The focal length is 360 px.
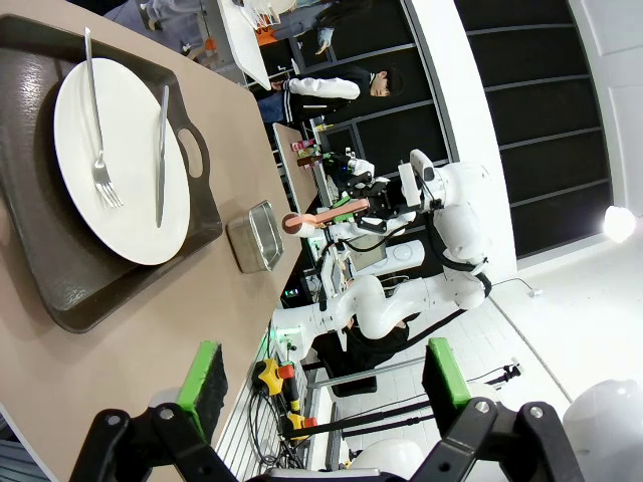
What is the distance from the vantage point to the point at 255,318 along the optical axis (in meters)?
0.696

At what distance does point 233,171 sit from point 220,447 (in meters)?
0.605

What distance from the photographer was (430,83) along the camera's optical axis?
4.243 m

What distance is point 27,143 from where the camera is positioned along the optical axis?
0.240 m

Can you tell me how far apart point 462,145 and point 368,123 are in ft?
4.182

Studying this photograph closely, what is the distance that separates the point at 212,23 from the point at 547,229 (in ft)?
16.355

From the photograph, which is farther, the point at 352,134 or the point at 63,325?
the point at 352,134

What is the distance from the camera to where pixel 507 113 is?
4.122 meters

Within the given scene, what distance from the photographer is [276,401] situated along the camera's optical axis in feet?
3.379

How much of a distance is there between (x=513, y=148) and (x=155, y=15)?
171.09 inches

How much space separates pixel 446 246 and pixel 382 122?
418.0cm

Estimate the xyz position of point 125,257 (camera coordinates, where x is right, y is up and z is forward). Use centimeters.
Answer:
(-19.2, -1.1, 32.5)

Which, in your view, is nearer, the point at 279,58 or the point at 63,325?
the point at 63,325

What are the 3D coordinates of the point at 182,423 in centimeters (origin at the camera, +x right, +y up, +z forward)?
(-4.0, -5.1, 9.2)

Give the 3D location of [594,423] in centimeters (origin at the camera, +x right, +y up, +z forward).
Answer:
(80.4, -51.8, 76.4)

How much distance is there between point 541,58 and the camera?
3.809 metres

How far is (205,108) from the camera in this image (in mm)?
707

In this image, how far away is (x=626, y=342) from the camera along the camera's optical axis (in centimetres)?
244.6

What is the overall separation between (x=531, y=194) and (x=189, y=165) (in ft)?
16.281

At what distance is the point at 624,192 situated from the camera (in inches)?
152.97

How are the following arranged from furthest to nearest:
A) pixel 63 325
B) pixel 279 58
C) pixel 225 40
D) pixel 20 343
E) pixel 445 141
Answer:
pixel 445 141 → pixel 279 58 → pixel 225 40 → pixel 63 325 → pixel 20 343

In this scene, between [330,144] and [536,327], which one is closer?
[536,327]

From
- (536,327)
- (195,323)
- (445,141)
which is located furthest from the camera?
(445,141)
